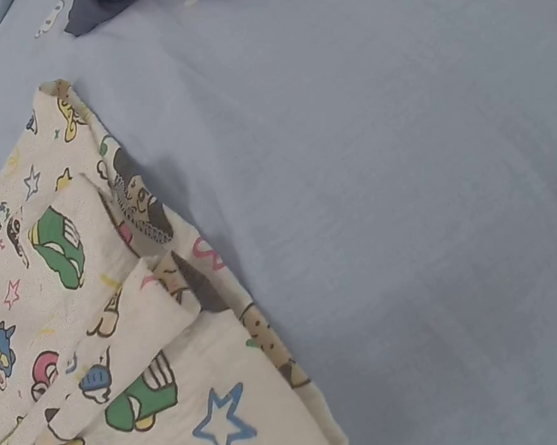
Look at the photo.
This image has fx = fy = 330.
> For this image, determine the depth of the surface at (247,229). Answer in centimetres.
12.7 centimetres.
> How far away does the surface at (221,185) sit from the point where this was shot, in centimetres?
13.7 centimetres.
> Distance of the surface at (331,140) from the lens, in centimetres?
12.5 centimetres.
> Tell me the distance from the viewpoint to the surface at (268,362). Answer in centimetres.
9.4 centimetres.
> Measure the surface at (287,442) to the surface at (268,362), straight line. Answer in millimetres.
25 millimetres.
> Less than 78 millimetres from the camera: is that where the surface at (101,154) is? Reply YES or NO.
NO.
